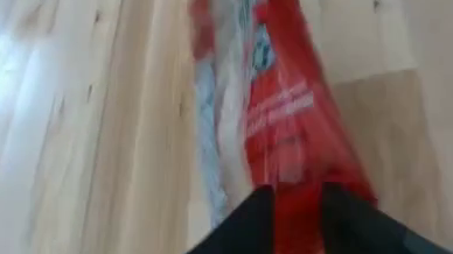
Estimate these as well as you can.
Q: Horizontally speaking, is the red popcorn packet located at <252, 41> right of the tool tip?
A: No.
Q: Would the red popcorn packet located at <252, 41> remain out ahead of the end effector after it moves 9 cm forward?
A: No.
